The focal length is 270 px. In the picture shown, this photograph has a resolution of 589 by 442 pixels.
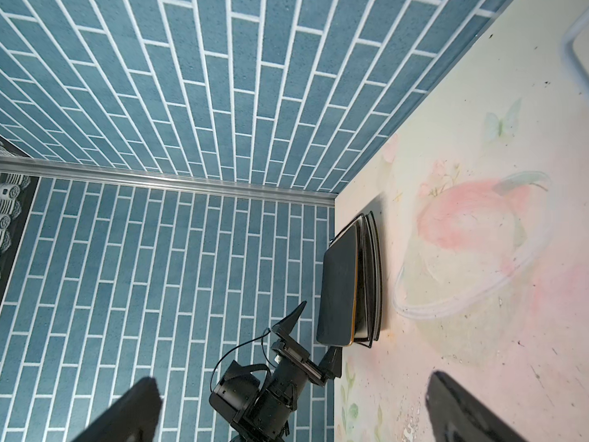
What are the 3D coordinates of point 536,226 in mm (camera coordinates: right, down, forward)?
(213, 5, 248)

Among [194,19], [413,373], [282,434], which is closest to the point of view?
[194,19]

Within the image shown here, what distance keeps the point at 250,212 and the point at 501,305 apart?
0.66m

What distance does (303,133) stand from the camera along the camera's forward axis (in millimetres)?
581

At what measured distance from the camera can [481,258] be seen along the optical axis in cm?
30.1

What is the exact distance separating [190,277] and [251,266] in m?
0.17

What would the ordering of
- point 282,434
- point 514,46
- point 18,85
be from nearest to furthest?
point 514,46 → point 282,434 → point 18,85

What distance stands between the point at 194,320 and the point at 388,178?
0.58 meters

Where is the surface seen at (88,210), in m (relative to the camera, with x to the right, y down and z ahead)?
(-0.568, -0.026, 0.745)

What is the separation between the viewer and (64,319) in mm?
664

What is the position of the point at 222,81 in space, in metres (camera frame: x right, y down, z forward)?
(-0.118, -0.212, 0.455)

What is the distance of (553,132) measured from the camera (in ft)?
0.80

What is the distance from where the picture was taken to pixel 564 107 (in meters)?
0.24

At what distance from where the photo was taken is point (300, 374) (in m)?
0.44

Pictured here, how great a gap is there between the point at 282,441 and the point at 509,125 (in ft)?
1.59

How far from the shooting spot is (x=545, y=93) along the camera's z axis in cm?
25.4

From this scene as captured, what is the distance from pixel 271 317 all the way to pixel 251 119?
48.7cm

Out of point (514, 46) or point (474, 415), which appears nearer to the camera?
point (474, 415)

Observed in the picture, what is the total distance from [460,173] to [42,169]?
0.96 m

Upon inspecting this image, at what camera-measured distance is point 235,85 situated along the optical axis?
462mm

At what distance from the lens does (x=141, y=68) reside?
1.423 feet

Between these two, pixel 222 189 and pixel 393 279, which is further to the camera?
pixel 222 189

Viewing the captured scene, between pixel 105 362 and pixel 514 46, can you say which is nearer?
pixel 514 46
